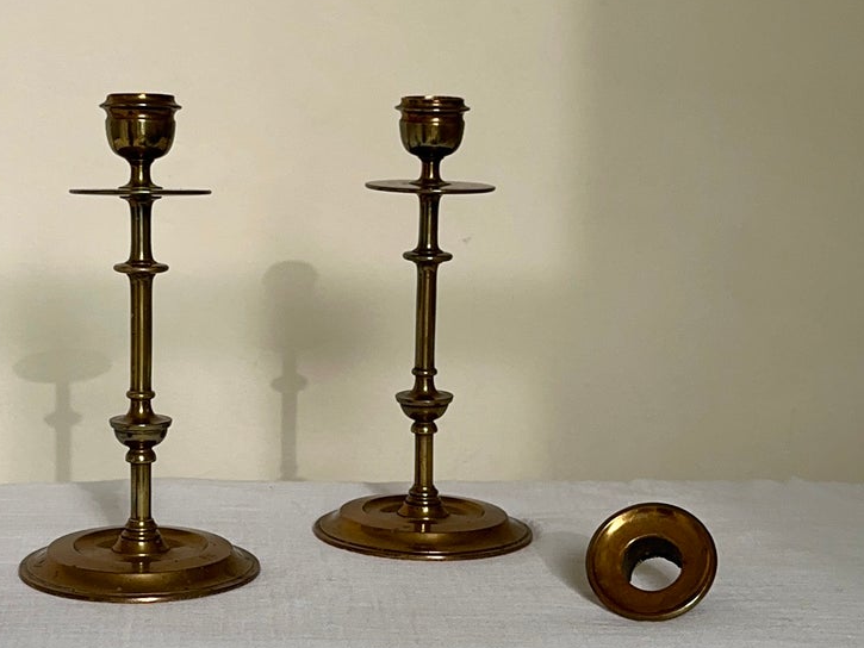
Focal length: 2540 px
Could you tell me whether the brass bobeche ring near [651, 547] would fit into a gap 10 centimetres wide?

Yes

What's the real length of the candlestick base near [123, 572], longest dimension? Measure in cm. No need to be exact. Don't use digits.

Eleven centimetres

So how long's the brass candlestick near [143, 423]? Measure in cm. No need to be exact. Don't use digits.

Twenty-three centimetres

